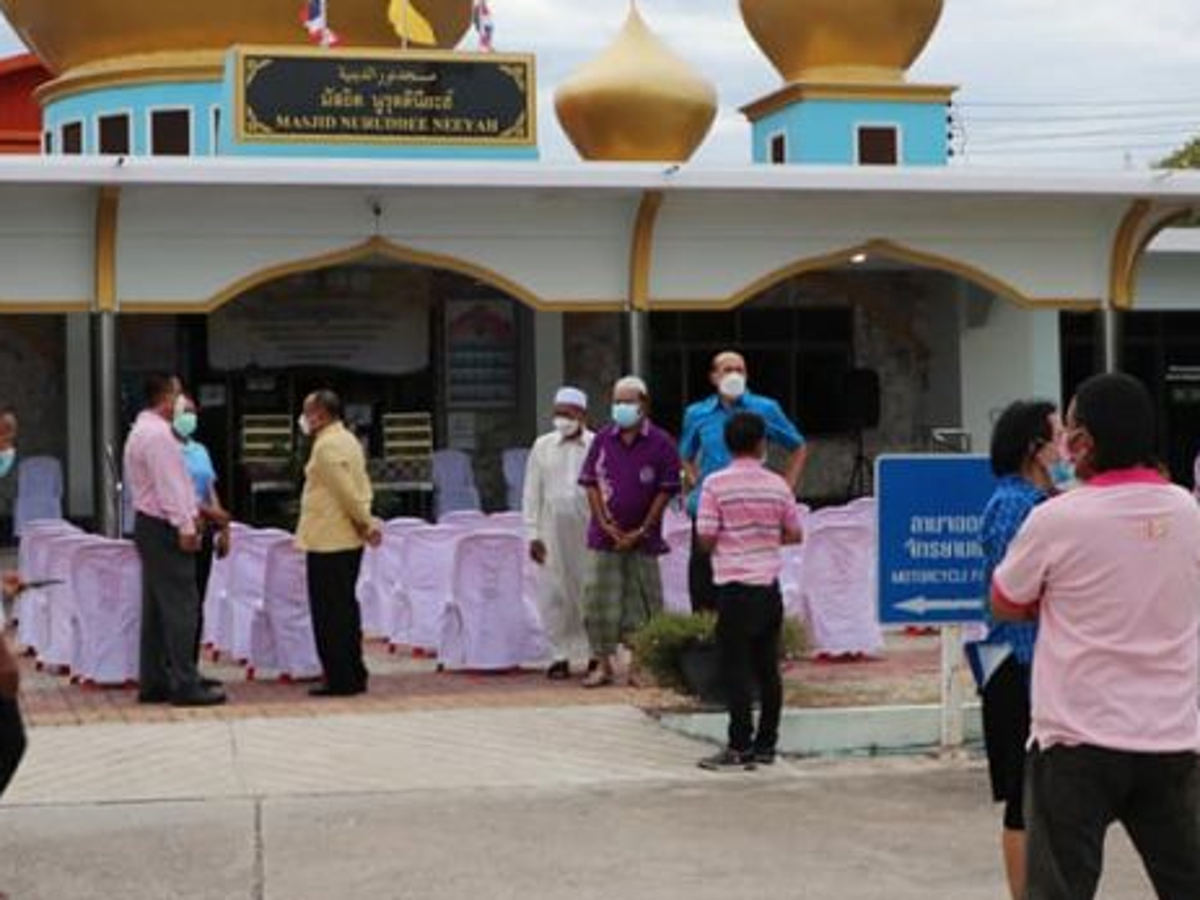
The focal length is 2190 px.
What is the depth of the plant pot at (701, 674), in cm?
961.7
